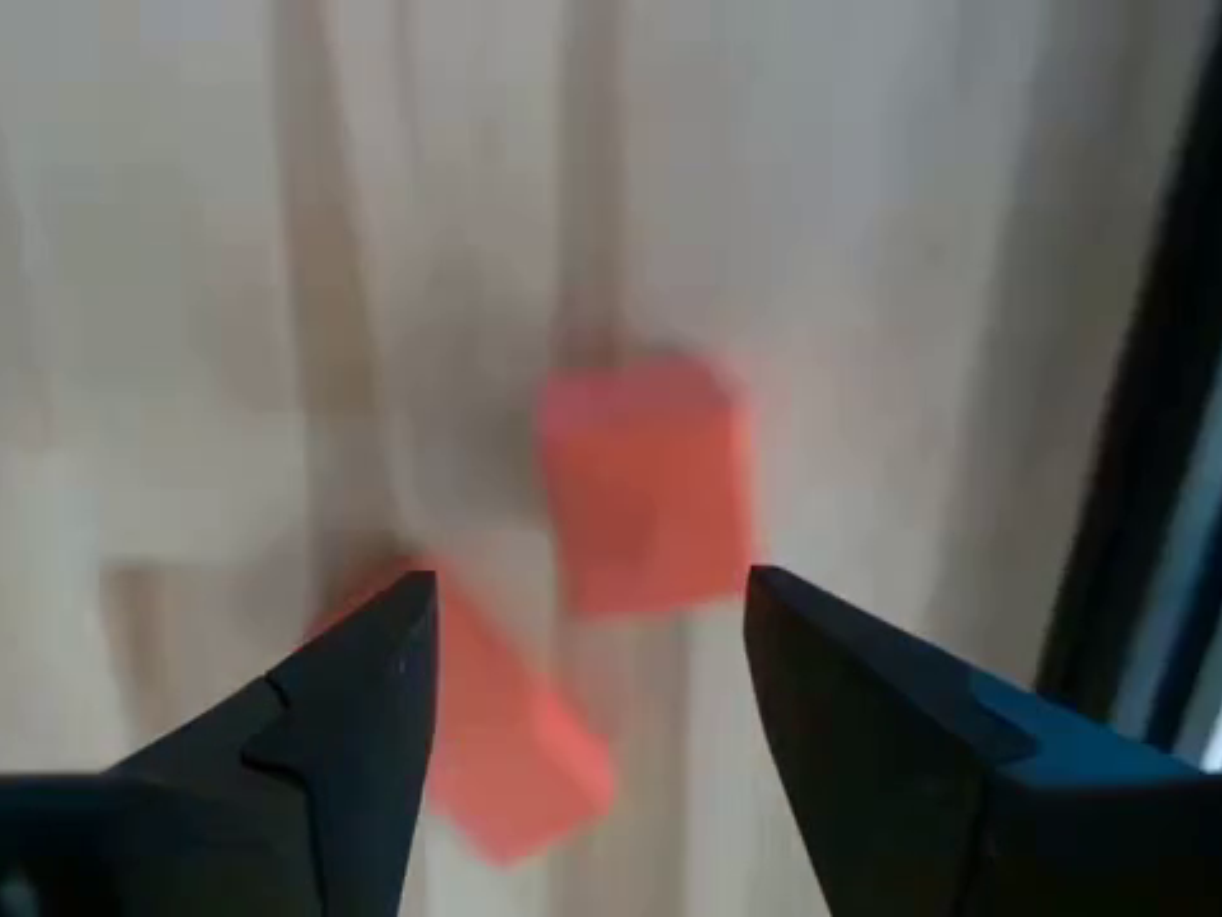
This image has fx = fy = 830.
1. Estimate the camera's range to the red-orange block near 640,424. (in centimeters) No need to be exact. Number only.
12
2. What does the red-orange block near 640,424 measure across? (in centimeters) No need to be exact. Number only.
3
